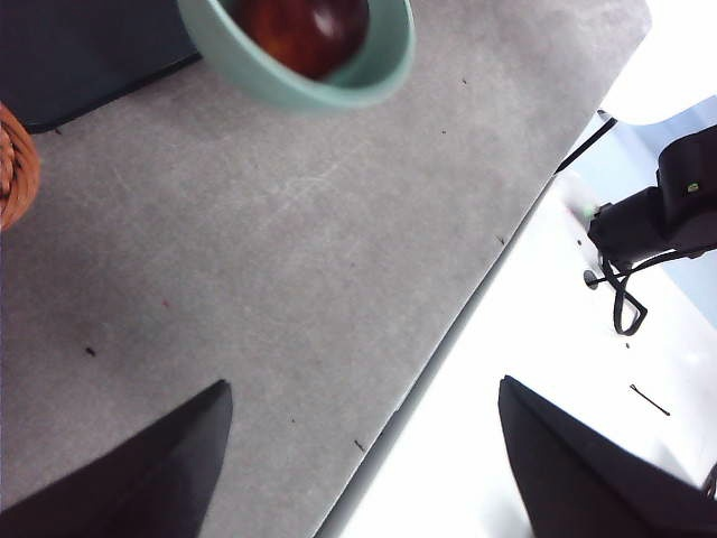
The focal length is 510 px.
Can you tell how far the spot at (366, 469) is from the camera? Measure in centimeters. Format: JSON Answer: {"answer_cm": 31.1}
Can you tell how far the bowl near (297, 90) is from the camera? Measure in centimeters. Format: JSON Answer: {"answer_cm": 23.8}
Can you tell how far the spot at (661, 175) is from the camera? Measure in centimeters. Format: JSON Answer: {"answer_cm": 43.0}
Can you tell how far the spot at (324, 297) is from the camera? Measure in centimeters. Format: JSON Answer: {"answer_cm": 33.2}
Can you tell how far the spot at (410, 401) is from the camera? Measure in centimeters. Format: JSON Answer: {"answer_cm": 34.2}
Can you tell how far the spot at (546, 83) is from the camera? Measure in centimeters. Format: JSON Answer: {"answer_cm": 56.0}
